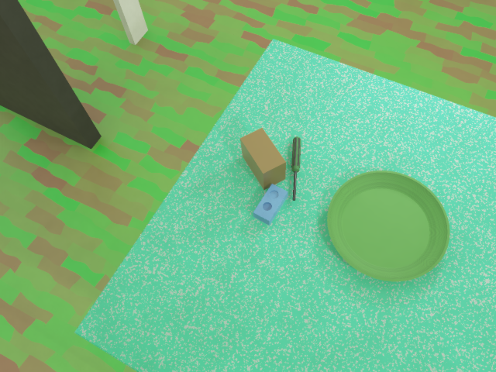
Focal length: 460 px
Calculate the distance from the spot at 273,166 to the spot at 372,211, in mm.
204mm
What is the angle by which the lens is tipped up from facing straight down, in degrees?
27°
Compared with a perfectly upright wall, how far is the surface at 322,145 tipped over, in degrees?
90°
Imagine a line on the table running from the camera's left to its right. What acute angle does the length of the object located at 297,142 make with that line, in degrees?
85°
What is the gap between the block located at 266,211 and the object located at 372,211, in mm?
81mm
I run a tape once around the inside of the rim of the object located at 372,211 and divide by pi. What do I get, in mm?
206mm
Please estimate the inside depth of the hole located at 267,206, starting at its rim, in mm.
7mm
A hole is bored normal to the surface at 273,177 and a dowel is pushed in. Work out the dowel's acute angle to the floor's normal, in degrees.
90°
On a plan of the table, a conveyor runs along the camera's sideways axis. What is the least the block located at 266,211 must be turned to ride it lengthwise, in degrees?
58°
